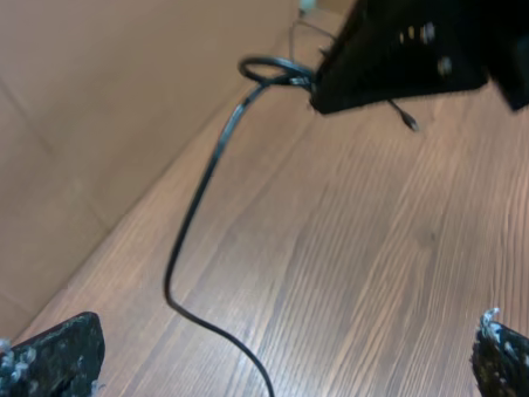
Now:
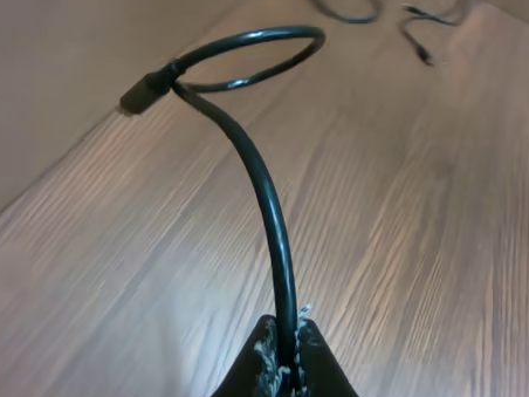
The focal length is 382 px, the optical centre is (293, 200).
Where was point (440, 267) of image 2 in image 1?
[424, 342]
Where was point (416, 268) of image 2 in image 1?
[399, 345]
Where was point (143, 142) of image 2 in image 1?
[147, 244]
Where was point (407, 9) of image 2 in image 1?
hidden
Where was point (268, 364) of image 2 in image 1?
on the gripper
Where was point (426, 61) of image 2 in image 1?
[411, 126]
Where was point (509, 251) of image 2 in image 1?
[499, 318]
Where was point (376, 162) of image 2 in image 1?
[359, 238]
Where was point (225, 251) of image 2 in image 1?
[216, 342]
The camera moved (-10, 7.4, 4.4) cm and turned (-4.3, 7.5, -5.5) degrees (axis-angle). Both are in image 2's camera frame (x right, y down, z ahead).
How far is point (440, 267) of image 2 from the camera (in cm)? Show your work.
In image 1: (424, 342)
Lens distortion: small
Without the rotation = (424, 342) rotated by (4.3, -7.5, 5.5) degrees = (356, 315)
Disparity in x = 356 - 440 = -84 px
Pixels from centre = 356 - 293 = 63 px
Depth = (focal length * move right - pixels from centre * move ahead) / disparity = (382 * (-10) - 63 * 4.4) / (-84) = (-3820 - 277.2) / (-84) = -4097.2 / (-84) = 48.8 cm
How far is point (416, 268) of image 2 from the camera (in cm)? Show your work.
In image 1: (399, 345)
Lens distortion: small
Without the rotation = (399, 345) rotated by (4.3, -7.5, 5.5) degrees = (333, 317)
Disparity in x = 333 - 416 = -83 px
Pixels from centre = 333 - 293 = 40 px
Depth = (focal length * move right - pixels from centre * move ahead) / disparity = (382 * (-10) - 40 * 4.4) / (-83) = (-3820 - 176) / (-83) = -3996 / (-83) = 48.1 cm
